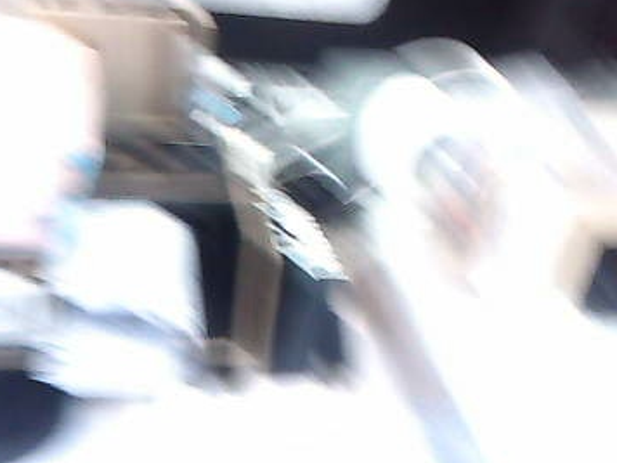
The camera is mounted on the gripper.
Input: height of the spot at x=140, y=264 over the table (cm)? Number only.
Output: 10
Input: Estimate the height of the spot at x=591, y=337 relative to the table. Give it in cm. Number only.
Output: 5
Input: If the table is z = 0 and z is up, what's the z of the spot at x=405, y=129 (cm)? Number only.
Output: 15
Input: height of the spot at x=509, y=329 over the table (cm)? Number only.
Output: 5
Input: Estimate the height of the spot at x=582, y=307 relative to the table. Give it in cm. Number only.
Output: 6
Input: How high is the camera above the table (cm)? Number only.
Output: 33
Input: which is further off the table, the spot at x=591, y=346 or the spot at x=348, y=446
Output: spot at x=591, y=346
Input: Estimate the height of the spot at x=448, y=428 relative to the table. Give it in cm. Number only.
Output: 0
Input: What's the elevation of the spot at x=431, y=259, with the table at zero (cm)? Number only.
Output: 7
